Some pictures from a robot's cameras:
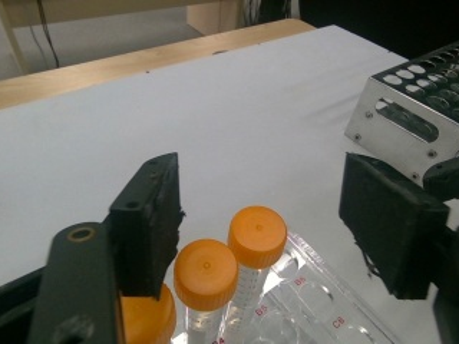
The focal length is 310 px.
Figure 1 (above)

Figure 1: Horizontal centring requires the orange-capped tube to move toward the right.
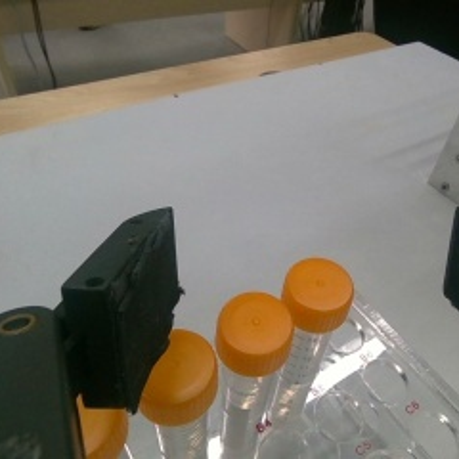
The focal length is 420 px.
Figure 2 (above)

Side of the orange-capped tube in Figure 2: right.
